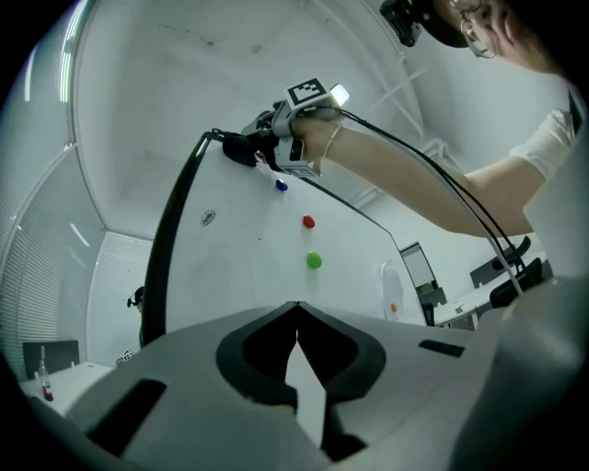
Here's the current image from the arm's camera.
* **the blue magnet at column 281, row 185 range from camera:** 266 mm
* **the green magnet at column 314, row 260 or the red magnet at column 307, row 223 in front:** The green magnet
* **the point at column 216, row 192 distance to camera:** 167 mm
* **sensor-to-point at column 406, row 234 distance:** 1928 mm
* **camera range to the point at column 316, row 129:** 184 mm
